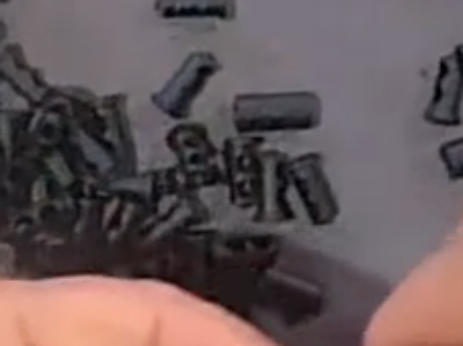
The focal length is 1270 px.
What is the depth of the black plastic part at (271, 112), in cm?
30.5
